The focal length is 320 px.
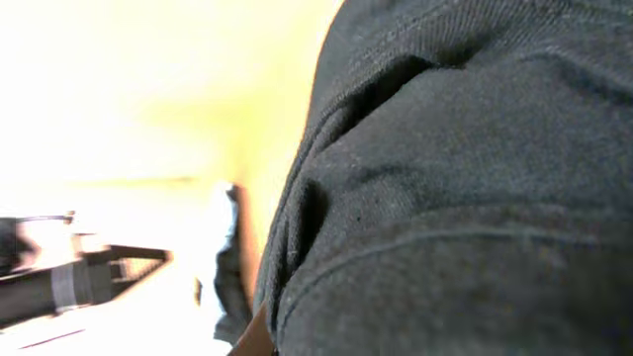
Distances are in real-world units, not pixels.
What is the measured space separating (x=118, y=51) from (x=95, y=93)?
10.8 centimetres

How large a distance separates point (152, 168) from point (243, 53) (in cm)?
50.9

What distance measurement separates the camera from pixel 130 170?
788mm

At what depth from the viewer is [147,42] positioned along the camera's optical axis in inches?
15.00

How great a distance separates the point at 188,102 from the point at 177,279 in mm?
627

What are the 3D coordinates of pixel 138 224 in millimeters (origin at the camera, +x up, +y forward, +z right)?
(-139, 920, -503)

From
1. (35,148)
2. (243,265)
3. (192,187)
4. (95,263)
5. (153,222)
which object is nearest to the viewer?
(95,263)

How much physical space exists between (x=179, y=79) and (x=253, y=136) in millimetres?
134

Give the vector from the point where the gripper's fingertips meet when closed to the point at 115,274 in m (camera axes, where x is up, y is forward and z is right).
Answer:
(-0.085, 0.296, -0.244)

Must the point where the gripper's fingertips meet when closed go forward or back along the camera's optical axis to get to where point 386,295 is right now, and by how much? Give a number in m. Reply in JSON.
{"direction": "back", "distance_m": 0.042}

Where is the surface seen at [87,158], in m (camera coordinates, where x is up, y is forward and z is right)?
(0.038, 0.674, -0.479)

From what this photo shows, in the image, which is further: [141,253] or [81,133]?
[81,133]

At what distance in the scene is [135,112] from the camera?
0.528 m

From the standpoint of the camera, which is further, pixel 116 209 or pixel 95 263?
pixel 116 209

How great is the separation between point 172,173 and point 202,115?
1.172ft

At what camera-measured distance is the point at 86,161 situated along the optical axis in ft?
2.247

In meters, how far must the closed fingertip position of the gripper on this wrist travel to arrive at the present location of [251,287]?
0.438

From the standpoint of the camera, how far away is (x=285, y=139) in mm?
408

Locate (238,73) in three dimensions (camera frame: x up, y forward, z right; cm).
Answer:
(15.4, 47.9, -11.2)

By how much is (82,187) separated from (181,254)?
322 mm

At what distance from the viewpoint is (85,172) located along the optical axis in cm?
74.6

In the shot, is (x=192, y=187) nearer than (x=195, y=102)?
No

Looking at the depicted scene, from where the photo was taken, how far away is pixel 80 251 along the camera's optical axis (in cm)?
38.8

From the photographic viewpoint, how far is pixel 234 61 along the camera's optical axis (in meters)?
0.449

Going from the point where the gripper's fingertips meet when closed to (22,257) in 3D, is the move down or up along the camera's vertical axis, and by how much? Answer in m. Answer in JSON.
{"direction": "down", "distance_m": 0.067}

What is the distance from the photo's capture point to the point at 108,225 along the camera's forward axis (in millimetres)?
876

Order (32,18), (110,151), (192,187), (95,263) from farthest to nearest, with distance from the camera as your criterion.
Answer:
1. (192,187)
2. (110,151)
3. (95,263)
4. (32,18)
